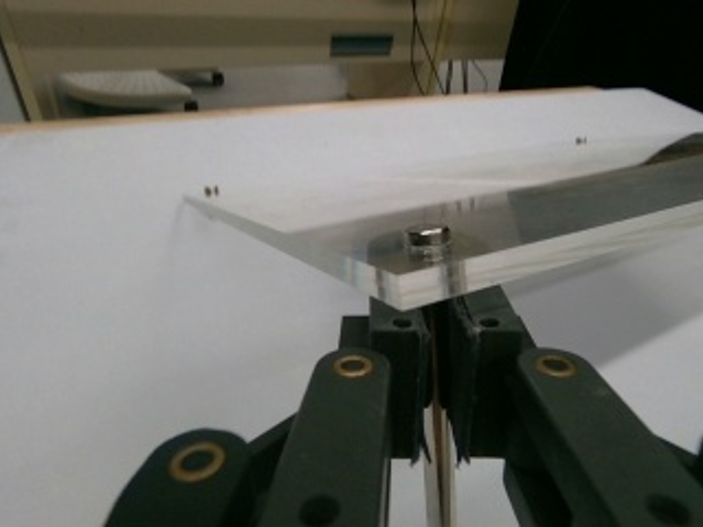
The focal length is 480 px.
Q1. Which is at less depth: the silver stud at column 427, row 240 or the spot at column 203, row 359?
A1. the silver stud at column 427, row 240

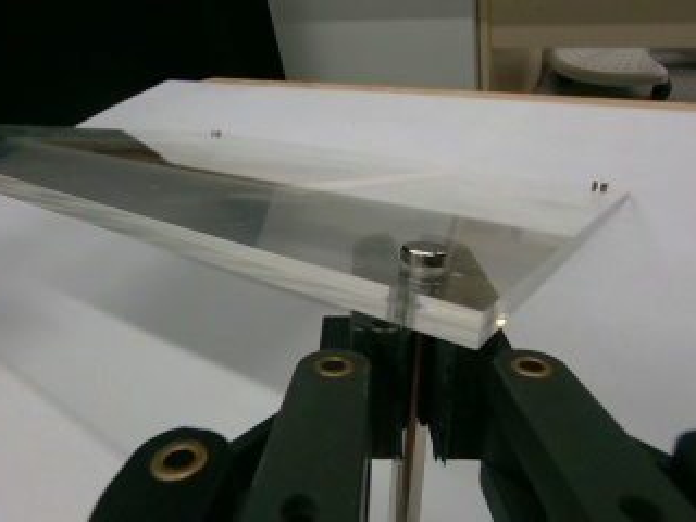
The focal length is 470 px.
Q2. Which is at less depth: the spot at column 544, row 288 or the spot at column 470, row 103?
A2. the spot at column 544, row 288

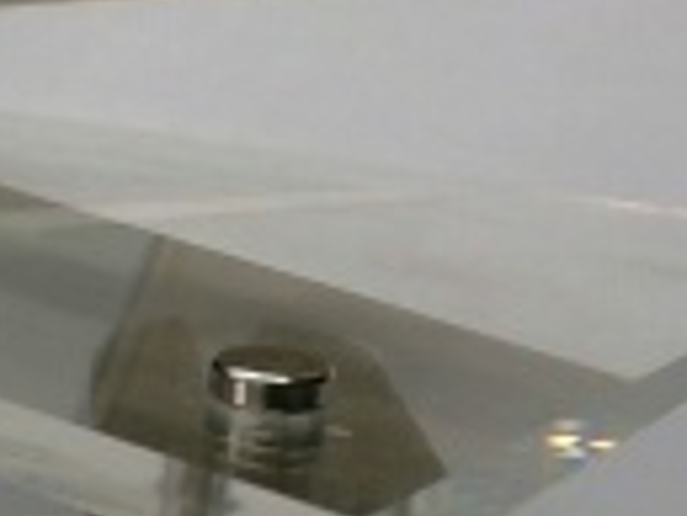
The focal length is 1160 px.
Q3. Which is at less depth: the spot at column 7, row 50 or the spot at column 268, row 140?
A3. the spot at column 268, row 140

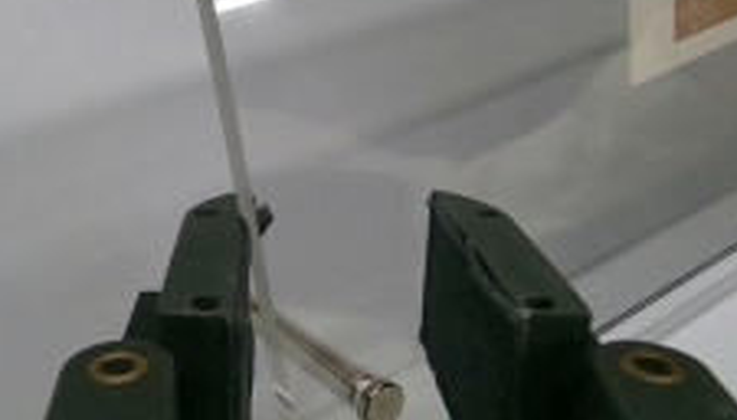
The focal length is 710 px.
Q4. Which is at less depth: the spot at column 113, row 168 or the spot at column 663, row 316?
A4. the spot at column 113, row 168

